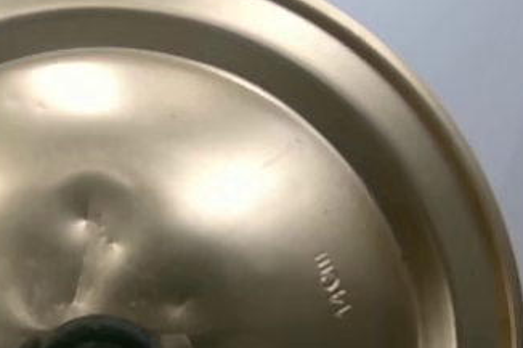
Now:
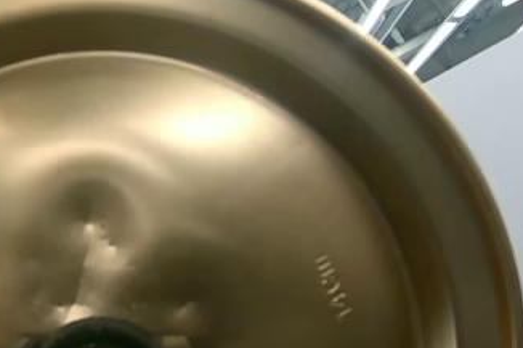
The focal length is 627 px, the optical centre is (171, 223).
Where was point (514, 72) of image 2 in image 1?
out of view
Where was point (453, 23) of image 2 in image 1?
out of view
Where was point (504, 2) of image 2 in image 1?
out of view
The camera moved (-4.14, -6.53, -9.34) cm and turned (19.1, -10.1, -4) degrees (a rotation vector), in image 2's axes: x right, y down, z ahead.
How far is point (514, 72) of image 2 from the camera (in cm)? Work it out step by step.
In image 1: out of view, so can't triangulate
Estimated depth ≈ 64.9 cm
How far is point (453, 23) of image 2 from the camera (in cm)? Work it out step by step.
In image 1: out of view, so can't triangulate
Estimated depth ≈ 471.3 cm
